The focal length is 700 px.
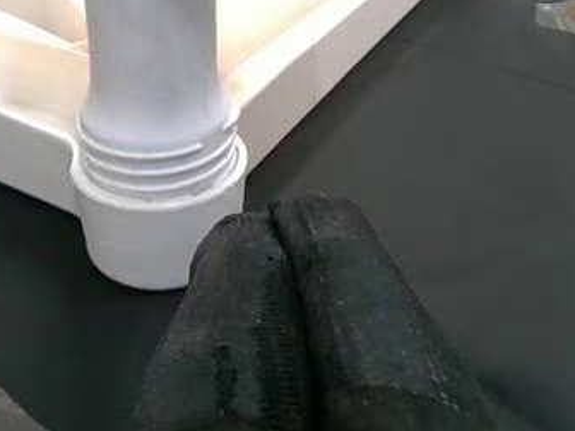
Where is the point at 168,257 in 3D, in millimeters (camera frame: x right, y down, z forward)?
(-39, 14, 224)

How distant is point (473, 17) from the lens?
0.441 meters

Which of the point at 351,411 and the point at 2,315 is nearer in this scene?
the point at 351,411

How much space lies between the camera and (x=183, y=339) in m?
0.069

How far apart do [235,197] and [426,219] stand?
84 millimetres

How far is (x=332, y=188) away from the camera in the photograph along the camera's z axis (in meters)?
0.285

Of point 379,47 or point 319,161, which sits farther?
point 379,47

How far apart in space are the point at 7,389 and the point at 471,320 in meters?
0.145

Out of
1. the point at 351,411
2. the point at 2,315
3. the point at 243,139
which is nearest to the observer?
the point at 351,411

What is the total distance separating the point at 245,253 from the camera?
8.0cm

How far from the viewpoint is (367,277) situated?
0.243 ft

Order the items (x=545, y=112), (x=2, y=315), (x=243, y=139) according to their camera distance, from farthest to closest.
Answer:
(x=545, y=112), (x=243, y=139), (x=2, y=315)

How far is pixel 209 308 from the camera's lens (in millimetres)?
71

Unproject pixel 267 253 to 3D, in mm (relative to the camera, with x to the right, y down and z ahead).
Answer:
(-2, 4, 81)

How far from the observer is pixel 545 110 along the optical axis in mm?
350

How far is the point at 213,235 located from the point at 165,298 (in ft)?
0.454

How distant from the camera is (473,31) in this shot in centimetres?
42.4

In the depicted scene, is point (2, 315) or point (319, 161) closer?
point (2, 315)

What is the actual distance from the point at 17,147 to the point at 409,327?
0.215m

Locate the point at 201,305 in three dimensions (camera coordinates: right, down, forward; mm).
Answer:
(-9, 9, 73)

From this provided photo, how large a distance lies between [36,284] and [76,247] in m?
0.022

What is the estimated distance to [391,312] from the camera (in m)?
0.070

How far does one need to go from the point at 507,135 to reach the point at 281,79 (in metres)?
0.116
